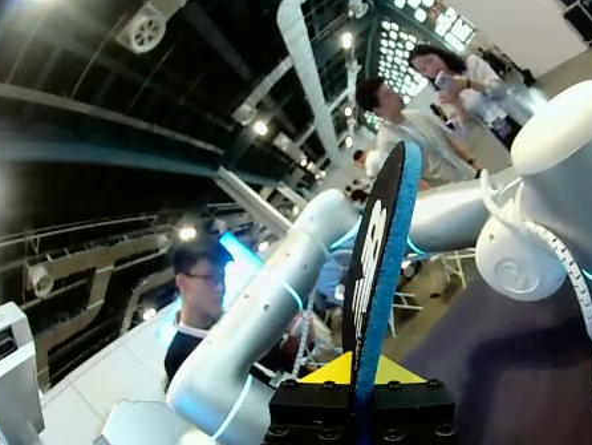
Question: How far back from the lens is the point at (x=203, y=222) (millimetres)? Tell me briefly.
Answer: The point at (x=203, y=222) appears at a camera distance of 7005 millimetres.

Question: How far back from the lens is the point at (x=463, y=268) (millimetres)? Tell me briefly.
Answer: The point at (x=463, y=268) appears at a camera distance of 2303 millimetres.

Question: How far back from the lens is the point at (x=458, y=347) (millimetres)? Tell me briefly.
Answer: The point at (x=458, y=347) appears at a camera distance of 642 millimetres.

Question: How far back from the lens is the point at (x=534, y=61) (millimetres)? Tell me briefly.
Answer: The point at (x=534, y=61) appears at a camera distance of 3441 millimetres.

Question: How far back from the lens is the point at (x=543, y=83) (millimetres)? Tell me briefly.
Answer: The point at (x=543, y=83) appears at a camera distance of 3279 millimetres.

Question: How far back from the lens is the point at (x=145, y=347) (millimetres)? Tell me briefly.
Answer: The point at (x=145, y=347) appears at a camera distance of 2536 millimetres.

